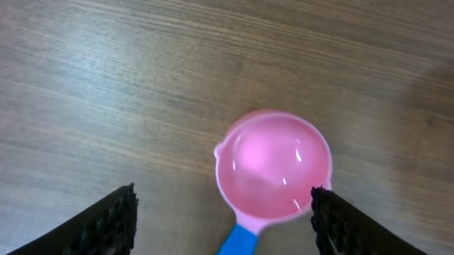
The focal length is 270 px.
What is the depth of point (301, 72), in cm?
21.1
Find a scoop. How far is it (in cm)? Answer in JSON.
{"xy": [273, 165], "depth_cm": 20.1}
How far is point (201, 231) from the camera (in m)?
0.200
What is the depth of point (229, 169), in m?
0.186
